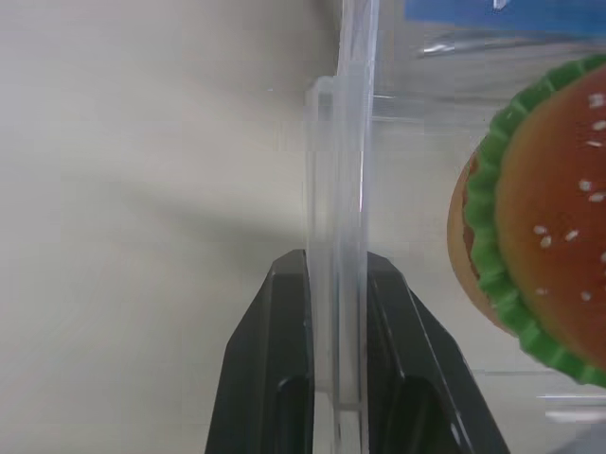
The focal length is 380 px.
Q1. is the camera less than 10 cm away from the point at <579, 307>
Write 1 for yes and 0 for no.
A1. 1

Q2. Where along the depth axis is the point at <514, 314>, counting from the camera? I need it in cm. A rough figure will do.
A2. About 8 cm

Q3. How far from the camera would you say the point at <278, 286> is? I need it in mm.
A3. About 75 mm

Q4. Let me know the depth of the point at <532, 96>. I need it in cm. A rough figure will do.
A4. About 9 cm

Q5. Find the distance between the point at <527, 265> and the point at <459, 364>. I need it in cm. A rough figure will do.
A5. About 3 cm

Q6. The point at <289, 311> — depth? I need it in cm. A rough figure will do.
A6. About 7 cm

